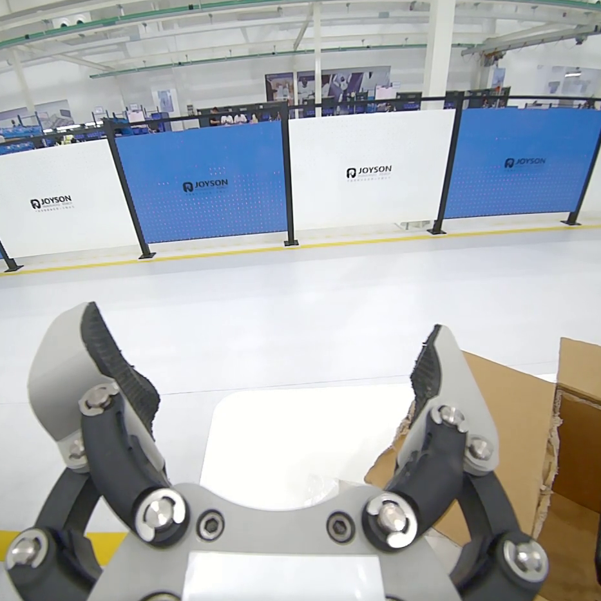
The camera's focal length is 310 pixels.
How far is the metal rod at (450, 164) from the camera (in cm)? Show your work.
Real span ≈ 118.1 cm
Edges: (436, 235), (464, 94)
Apparent span = √((464 − 436)² + (235 − 94)²) = 144 px
Distance from the camera = focal length × real span ÷ apparent span = 310 × 118.1 ÷ 144 = 254.2 cm
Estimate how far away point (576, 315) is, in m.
1.777
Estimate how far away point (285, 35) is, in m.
7.436
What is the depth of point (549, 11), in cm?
664.7
